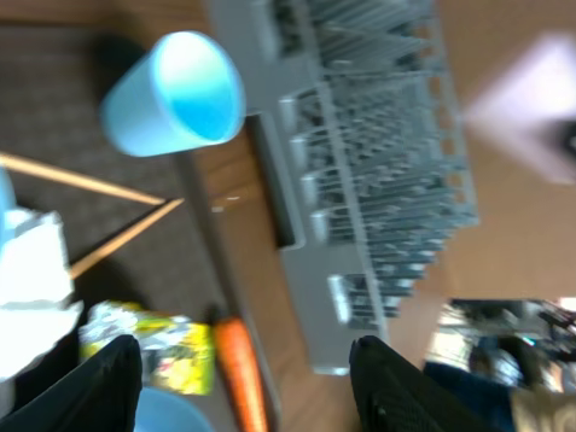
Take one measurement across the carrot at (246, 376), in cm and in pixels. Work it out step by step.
Physical size ≈ 2.9 cm
Endpoints: (228, 381), (259, 373)
Size in the image = √((259 - 228)² + (381 - 373)²) = 32 px
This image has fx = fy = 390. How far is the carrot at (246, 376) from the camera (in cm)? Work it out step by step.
Depth = focal length · physical size / size in the image = 390 · 2.9 / 32 = 35.3 cm
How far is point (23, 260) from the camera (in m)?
0.224
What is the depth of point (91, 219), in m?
0.284
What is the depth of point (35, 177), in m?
0.258
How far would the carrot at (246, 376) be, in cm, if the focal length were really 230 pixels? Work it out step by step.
Depth = focal length · physical size / size in the image = 230 · 2.9 / 32 = 20.8 cm
